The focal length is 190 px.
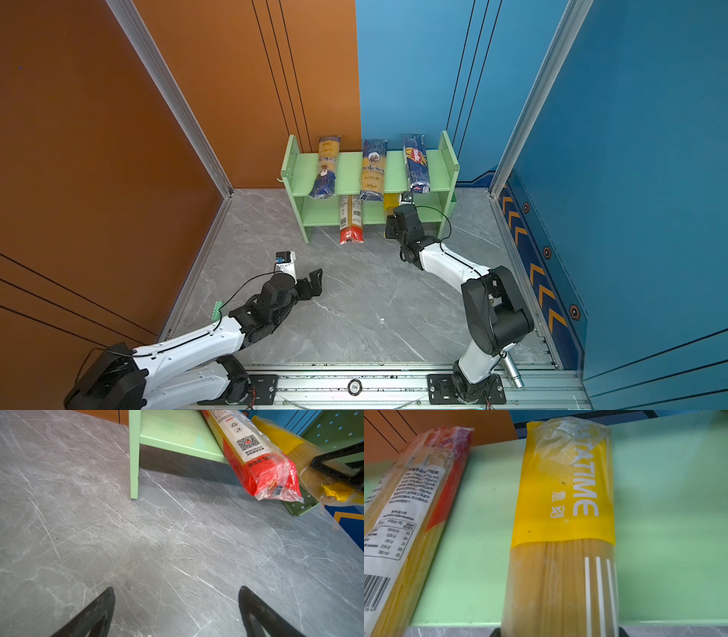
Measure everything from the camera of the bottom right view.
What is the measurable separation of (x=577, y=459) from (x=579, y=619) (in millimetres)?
110

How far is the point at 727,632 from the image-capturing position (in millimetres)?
192

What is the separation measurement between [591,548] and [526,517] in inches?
1.90

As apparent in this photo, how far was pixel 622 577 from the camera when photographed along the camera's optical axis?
0.13 m

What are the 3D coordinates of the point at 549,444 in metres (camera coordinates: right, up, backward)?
(0.004, 0.066, -0.175)

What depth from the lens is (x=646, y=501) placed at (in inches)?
6.05

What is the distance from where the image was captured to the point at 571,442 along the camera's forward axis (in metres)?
0.17

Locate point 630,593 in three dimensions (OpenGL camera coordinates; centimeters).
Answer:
(5.5, -4.3, -12.1)

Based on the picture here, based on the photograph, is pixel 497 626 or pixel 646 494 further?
pixel 646 494

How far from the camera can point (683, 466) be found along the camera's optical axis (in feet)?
0.54

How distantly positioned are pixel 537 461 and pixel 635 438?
0.358 ft

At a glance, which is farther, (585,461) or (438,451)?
(438,451)

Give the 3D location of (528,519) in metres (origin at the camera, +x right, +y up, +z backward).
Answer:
(-0.011, 0.002, -0.127)

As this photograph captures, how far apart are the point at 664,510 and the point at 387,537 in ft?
0.69

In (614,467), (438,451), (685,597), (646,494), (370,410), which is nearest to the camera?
(685,597)

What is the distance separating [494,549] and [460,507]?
66mm

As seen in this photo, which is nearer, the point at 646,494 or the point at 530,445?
the point at 646,494

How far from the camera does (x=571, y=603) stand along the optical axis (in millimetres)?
88

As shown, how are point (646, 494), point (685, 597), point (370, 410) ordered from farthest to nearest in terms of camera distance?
point (370, 410) > point (646, 494) > point (685, 597)

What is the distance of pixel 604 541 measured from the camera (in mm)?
109

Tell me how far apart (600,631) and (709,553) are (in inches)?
3.87

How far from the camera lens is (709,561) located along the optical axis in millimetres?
119

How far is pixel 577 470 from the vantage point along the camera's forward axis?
0.471 feet
